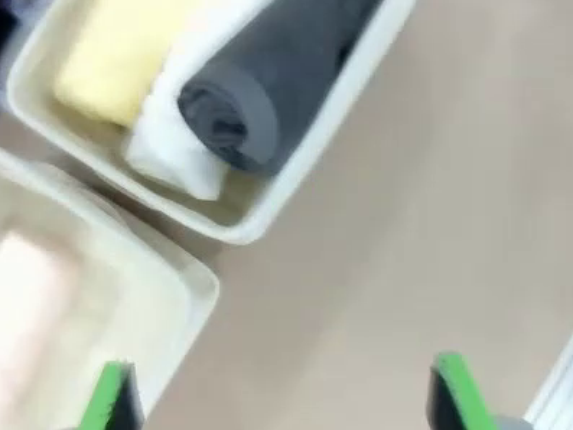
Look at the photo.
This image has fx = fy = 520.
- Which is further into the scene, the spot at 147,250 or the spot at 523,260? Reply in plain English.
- The farther one is the spot at 523,260.
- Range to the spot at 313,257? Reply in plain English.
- Somewhere near 459 millimeters.
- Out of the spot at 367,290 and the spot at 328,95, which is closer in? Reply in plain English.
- The spot at 328,95.
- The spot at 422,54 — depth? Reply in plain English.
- I'd estimate 473 millimeters.
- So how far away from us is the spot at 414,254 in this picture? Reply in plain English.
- 462 millimeters.
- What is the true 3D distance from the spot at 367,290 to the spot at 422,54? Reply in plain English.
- Roughly 228 millimeters in a straight line.
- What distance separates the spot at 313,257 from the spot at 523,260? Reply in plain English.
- Straight line: 202 millimeters.
